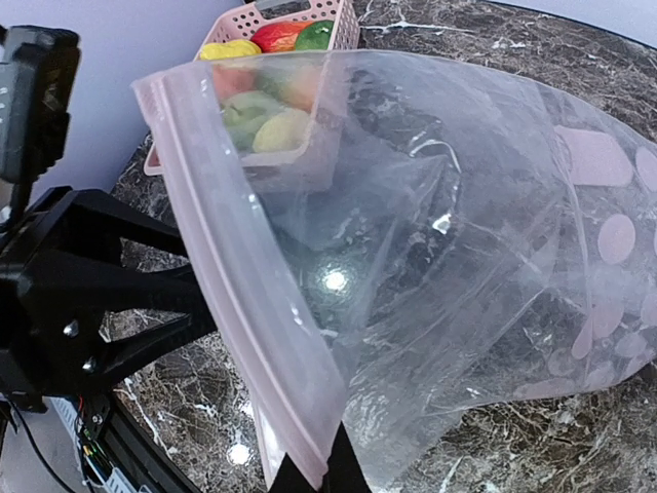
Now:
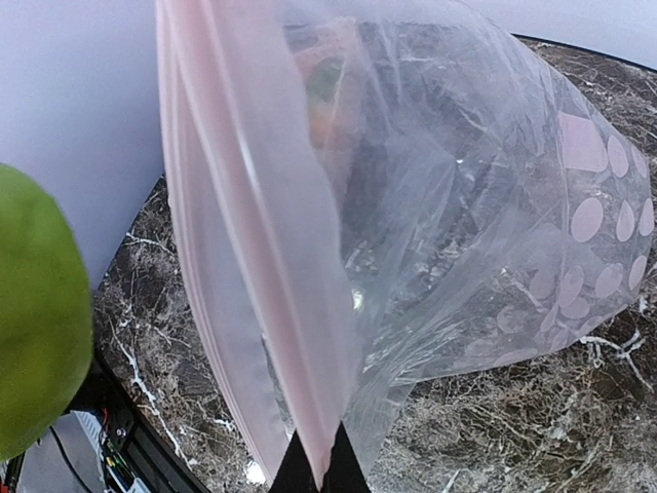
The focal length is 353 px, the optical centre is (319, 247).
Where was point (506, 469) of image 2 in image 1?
[511, 456]
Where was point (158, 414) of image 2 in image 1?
[135, 399]
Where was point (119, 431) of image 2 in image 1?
[95, 418]
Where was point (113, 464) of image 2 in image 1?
[90, 453]
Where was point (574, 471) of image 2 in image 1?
[582, 458]
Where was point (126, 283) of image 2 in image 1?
hidden
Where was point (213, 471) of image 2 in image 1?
[194, 461]
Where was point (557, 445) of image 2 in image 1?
[565, 430]
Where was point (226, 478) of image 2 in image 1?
[208, 467]
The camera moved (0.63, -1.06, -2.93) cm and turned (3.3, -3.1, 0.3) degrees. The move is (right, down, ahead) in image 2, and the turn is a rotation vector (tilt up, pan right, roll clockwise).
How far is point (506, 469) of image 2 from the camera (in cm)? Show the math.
Match in image 1: (511, 456)
Lens distortion: too large to triangulate
Depth ≈ 22.3 cm
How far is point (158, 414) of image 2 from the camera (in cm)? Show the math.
Match in image 1: (135, 399)
Lens distortion: too large to triangulate
Depth ≈ 38.9 cm
